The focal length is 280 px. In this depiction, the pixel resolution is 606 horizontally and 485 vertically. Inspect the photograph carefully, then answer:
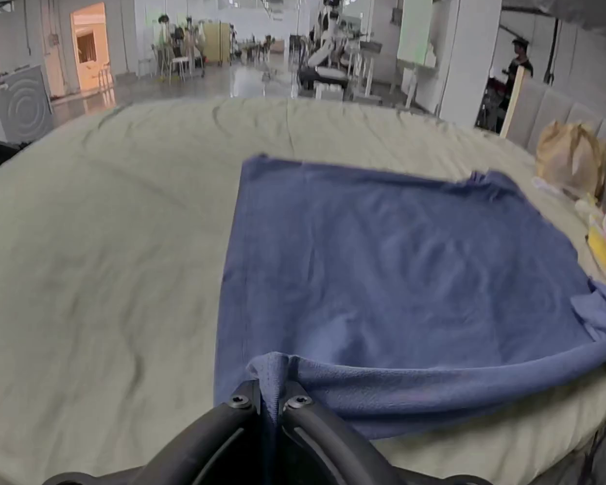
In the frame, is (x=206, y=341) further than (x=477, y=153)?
No

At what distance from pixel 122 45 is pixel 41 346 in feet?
23.99

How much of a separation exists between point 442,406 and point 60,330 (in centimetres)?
31.0

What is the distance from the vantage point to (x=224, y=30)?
16.722 feet

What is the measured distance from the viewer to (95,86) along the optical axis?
466.6cm

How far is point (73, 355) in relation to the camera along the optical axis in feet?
0.54

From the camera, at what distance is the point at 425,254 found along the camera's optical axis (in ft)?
1.05

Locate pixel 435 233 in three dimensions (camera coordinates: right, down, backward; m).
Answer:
(0.183, -0.014, -0.358)

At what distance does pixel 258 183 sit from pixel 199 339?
24.6 centimetres

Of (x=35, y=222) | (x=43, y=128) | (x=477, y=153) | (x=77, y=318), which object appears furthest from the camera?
(x=43, y=128)

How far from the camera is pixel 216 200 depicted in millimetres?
359

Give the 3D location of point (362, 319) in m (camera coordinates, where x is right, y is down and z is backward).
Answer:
(0.053, 0.066, -0.232)

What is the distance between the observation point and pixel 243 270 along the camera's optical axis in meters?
0.26

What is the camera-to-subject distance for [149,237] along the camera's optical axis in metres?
0.29

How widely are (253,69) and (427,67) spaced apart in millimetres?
3590

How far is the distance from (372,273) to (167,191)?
30.4cm

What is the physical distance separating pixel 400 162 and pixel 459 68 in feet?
10.58

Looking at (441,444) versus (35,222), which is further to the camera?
(35,222)

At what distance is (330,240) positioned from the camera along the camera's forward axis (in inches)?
12.12

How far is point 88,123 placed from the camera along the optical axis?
694 millimetres

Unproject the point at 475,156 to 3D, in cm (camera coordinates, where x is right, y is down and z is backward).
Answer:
(51.7, -26.1, -71.0)

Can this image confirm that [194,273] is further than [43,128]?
No

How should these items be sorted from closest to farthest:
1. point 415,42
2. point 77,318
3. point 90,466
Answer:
1. point 90,466
2. point 77,318
3. point 415,42
